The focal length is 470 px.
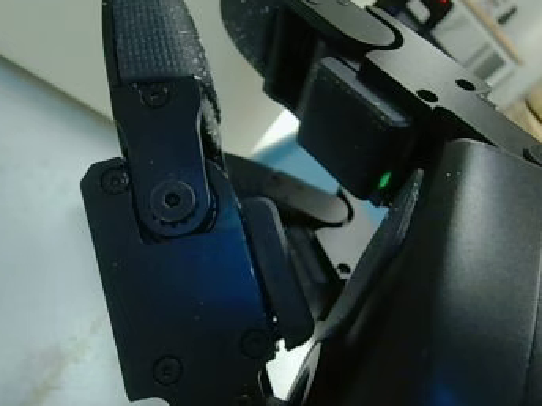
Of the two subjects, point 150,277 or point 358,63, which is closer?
point 150,277

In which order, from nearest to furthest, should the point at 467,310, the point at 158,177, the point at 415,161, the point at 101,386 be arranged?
1. the point at 467,310
2. the point at 158,177
3. the point at 415,161
4. the point at 101,386

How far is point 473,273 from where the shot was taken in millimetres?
58

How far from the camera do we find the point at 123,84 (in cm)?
7.8

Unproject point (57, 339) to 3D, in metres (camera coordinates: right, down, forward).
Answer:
(-0.053, 0.034, 0.118)

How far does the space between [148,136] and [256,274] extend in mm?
27

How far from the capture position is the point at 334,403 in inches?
2.28

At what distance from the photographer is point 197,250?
7.4 centimetres

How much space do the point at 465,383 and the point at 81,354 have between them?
0.330 feet

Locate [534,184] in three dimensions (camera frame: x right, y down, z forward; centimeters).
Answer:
(4.1, -0.3, 7.3)

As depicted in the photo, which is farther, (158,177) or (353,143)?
(353,143)

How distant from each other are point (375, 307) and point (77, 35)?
0.148 m

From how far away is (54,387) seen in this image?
11.1 cm

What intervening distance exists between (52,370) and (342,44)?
10.0 cm

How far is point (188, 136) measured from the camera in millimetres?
76

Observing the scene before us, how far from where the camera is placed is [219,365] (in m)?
0.071

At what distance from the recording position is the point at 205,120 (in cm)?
7.9

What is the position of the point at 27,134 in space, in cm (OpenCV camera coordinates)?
(-7.6, -2.1, 15.6)

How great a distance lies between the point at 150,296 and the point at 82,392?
0.193 feet

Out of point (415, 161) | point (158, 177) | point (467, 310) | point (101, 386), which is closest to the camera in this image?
point (467, 310)

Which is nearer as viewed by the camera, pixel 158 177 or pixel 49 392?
pixel 158 177

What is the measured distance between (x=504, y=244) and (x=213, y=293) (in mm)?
43

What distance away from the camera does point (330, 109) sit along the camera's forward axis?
0.324 feet
